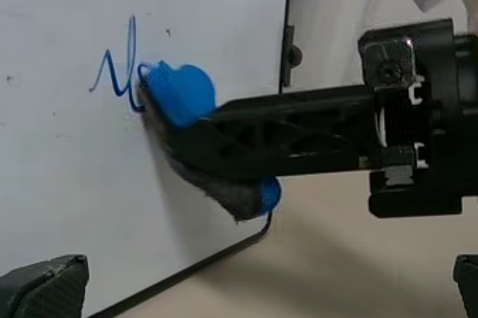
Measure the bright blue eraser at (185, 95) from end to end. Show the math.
Actual span ≈ 2.4 cm
Endpoints: (162, 63), (201, 117)
Span in the image = sqrt((201 - 162)^2 + (117 - 63)^2) = 67 px
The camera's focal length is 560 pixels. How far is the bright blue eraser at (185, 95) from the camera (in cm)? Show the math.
Depth = focal length * actual span / span in the image = 560 * 2.4 / 67 = 20.1 cm
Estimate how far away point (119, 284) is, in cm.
21.3
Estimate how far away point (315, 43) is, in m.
0.648
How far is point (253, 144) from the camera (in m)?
0.198
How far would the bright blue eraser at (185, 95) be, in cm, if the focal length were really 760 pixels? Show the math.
Depth = focal length * actual span / span in the image = 760 * 2.4 / 67 = 27.2 cm
